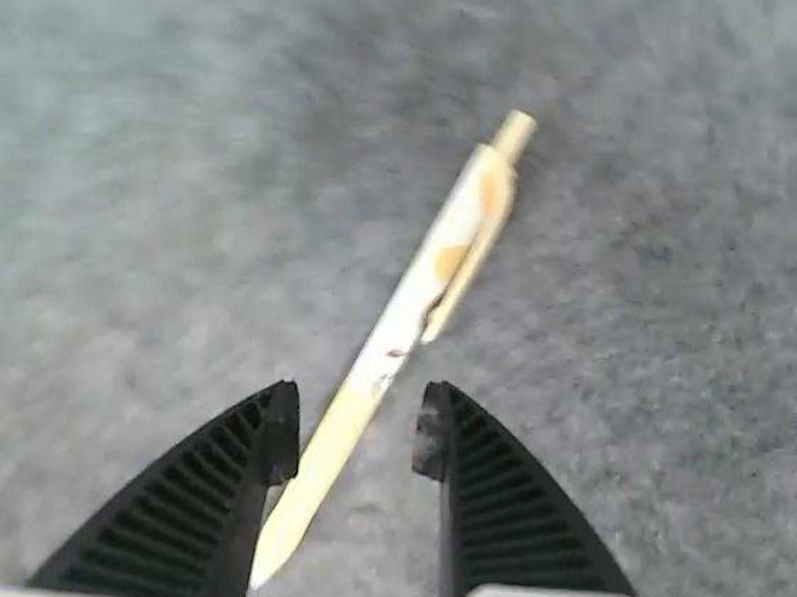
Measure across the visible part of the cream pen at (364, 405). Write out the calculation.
True size: about 15.2 cm
Edge pixels: (265, 581), (529, 116)
Size in the image = sqrt((529 - 265)^2 + (581 - 116)^2) = 535 px
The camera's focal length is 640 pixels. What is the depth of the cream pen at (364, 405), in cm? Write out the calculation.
Distance = focal length * true size / size in the image = 640 * 15.2 / 535 = 18.2 cm
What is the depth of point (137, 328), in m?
0.191
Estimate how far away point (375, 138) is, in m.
0.173
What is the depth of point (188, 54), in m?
0.180
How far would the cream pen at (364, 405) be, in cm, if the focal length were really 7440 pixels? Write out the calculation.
Distance = focal length * true size / size in the image = 7440 * 15.2 / 535 = 211.4 cm
